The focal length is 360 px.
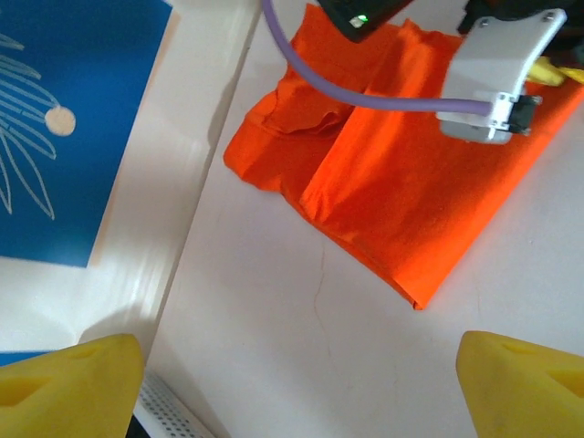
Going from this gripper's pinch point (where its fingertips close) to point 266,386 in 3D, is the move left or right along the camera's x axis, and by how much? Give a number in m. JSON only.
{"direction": "left", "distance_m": 0.031}

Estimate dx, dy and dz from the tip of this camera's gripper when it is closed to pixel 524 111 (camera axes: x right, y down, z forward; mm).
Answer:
(140, -100, 124)

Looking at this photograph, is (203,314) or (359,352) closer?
(359,352)

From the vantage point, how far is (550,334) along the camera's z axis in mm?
254

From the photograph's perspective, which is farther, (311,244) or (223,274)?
(223,274)

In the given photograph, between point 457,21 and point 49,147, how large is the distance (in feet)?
1.671

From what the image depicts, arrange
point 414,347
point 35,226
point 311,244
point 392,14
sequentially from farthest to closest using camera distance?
point 35,226
point 311,244
point 414,347
point 392,14

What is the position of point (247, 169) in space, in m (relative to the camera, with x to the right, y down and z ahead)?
(-0.062, -0.068, 0.494)

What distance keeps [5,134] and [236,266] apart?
1.075 feet

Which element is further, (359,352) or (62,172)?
(62,172)

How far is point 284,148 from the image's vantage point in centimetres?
46.0

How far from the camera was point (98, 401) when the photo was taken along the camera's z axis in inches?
2.99

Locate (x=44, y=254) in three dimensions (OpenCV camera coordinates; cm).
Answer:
(-33.7, 4.8, 48.2)

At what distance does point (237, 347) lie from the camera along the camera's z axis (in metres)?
0.458

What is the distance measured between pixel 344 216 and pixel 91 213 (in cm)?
37.0

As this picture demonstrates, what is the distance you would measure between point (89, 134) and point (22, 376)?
504mm

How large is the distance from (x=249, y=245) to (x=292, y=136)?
0.157 metres

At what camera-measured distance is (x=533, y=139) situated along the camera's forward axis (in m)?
0.281

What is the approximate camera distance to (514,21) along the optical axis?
218 millimetres

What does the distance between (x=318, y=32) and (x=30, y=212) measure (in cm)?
44.5

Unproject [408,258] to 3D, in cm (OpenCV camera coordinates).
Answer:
(10.4, 3.6, 32.3)

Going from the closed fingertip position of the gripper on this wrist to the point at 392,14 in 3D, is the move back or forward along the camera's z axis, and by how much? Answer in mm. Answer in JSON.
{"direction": "forward", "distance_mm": 119}

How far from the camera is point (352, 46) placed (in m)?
0.434

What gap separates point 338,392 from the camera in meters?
0.351

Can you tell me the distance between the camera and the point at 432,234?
32.1 centimetres

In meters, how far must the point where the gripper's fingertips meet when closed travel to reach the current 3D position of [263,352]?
0.358

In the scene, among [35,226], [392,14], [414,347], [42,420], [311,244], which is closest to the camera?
[42,420]
